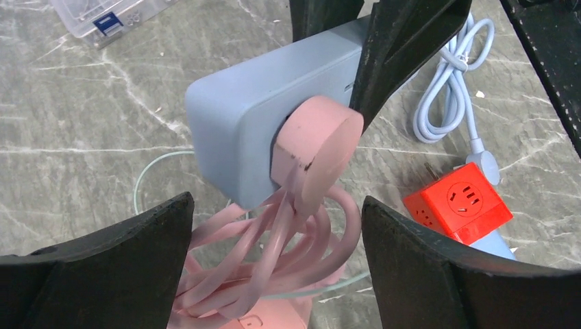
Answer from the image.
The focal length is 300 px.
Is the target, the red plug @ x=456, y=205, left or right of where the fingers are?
right
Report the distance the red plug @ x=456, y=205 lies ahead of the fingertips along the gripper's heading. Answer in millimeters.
57 mm
